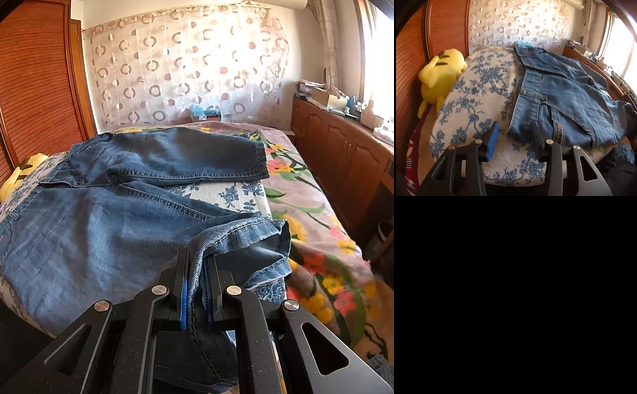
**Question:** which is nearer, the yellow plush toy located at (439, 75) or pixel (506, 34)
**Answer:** the yellow plush toy located at (439, 75)

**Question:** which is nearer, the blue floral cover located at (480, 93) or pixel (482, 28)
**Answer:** the blue floral cover located at (480, 93)

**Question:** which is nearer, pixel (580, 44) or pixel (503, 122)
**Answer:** pixel (503, 122)

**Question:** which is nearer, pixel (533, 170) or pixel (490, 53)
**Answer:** pixel (533, 170)

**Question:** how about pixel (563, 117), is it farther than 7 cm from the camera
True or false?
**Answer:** true

